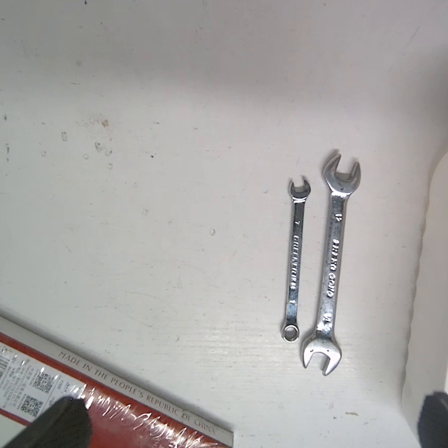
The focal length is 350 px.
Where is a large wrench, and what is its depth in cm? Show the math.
Pixel: (323, 345)
Edge pixels: (321, 353), (342, 178)
Size in the image = sqrt((342 - 321)^2 + (353 - 178)^2) = 176 px
True size: about 12.2 cm
Depth = focal length * true size / size in the image = 350 * 12.2 / 176 = 24.3 cm
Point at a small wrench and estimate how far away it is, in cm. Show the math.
Pixel: (299, 195)
Edge pixels: (291, 341), (299, 190)
Size in the image = sqrt((299 - 291)^2 + (341 - 190)^2) = 151 px
True size: about 10.5 cm
Depth = focal length * true size / size in the image = 350 * 10.5 / 151 = 24.3 cm
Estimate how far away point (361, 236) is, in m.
0.26
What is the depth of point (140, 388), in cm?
25.3
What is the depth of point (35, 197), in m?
0.23
